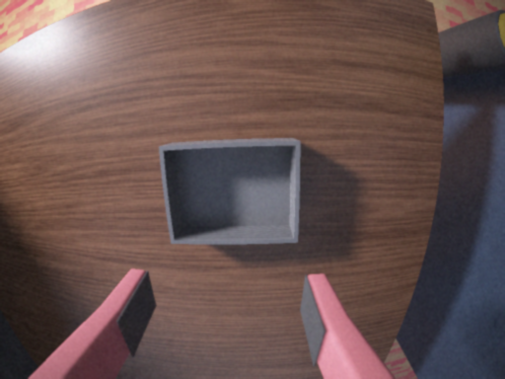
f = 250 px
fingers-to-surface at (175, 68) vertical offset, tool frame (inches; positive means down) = -4.8
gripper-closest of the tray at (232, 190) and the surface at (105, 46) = tray
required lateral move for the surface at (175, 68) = left
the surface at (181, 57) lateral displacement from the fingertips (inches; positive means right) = -2.2
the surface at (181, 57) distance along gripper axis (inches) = 6.1
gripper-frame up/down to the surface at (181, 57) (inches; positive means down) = -5.2
